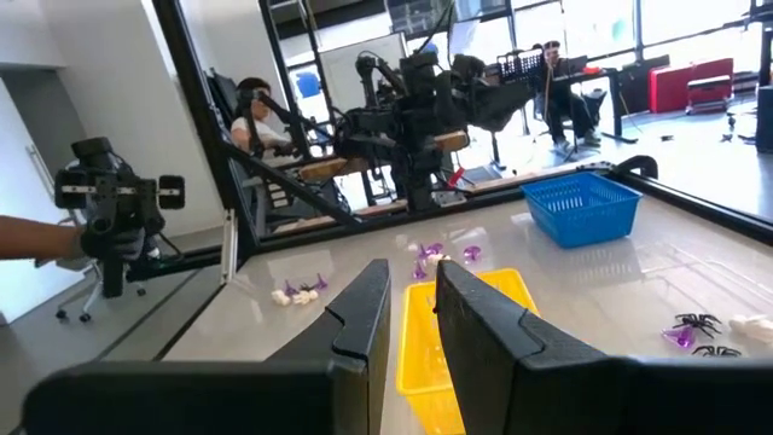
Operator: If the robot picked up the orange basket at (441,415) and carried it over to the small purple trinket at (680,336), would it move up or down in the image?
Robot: up
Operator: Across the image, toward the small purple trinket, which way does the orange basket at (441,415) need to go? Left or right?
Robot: right
